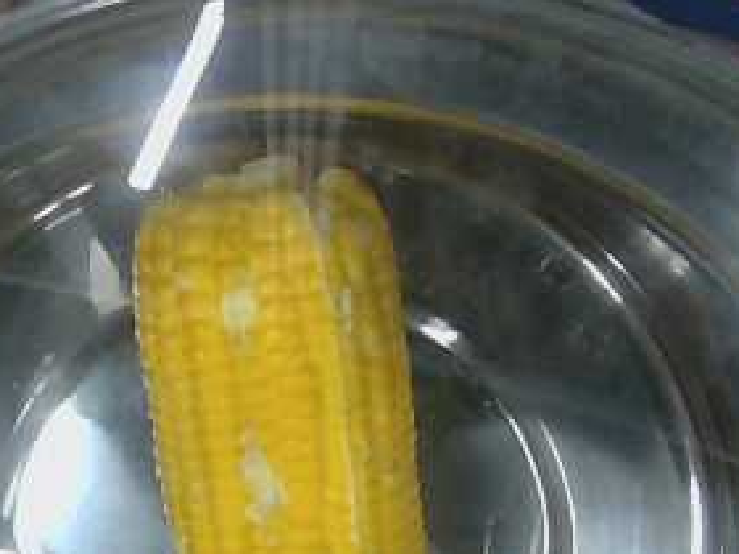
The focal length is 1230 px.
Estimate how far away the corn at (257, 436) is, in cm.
23.7
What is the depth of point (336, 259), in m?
0.220
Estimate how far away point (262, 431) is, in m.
0.224
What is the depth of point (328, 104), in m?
0.194
